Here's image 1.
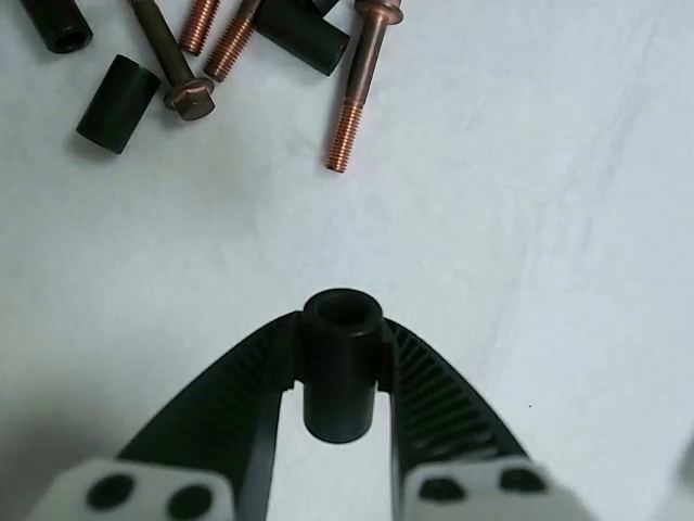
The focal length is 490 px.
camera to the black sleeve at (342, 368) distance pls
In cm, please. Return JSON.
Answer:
{"value_cm": 12.7}
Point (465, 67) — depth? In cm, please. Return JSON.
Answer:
{"value_cm": 21.4}
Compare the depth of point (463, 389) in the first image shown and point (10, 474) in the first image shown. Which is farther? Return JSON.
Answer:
{"value": "point (10, 474) in the first image shown"}
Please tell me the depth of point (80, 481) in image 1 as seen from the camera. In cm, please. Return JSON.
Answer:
{"value_cm": 7.4}
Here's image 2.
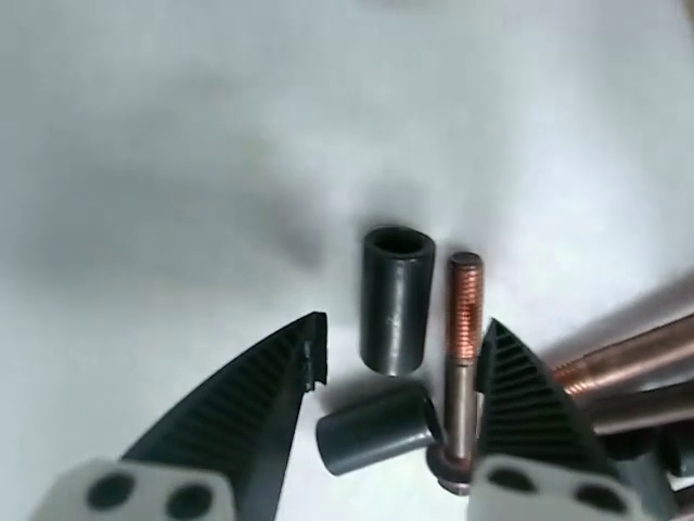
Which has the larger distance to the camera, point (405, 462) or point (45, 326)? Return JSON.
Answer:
{"value": "point (405, 462)"}
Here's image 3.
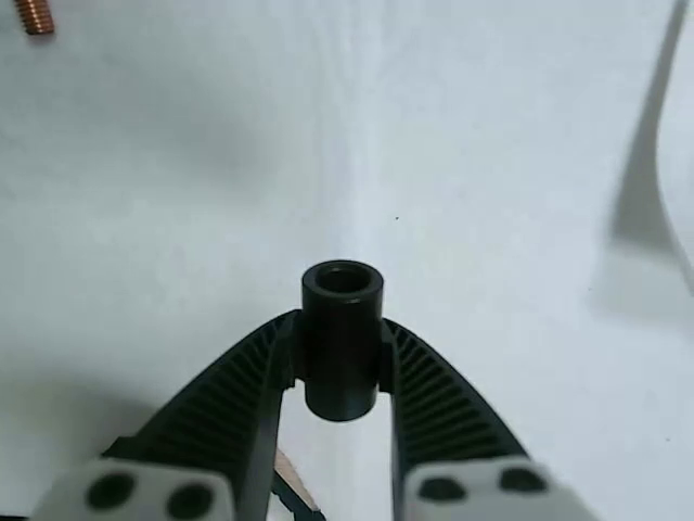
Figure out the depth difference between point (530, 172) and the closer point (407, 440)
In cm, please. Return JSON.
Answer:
{"value_cm": 10.0}
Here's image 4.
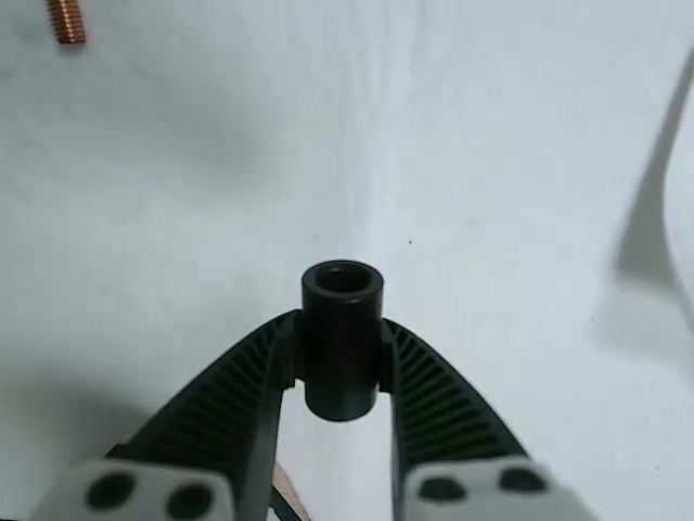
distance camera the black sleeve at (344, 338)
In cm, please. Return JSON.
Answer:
{"value_cm": 12.4}
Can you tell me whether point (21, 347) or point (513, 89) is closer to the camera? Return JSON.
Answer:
{"value": "point (513, 89)"}
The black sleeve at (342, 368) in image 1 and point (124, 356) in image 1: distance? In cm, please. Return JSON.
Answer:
{"value_cm": 12.3}
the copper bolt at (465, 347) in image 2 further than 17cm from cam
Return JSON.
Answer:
{"value": false}
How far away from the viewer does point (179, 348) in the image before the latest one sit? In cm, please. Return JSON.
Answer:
{"value_cm": 21.5}
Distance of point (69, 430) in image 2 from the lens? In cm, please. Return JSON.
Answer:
{"value_cm": 16.5}
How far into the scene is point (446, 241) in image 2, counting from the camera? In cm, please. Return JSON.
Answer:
{"value_cm": 12.8}
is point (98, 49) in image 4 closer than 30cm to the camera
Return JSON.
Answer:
{"value": true}
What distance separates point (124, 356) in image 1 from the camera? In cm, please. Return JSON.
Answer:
{"value_cm": 20.5}
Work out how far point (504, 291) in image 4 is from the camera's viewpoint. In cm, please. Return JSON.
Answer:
{"value_cm": 20.8}
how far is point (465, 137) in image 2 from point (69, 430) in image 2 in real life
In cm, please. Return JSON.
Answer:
{"value_cm": 15.8}
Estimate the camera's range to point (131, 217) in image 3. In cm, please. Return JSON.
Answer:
{"value_cm": 19.4}
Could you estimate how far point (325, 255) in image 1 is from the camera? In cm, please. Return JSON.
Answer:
{"value_cm": 21.2}
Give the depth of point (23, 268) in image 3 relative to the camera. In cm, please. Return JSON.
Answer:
{"value_cm": 20.1}
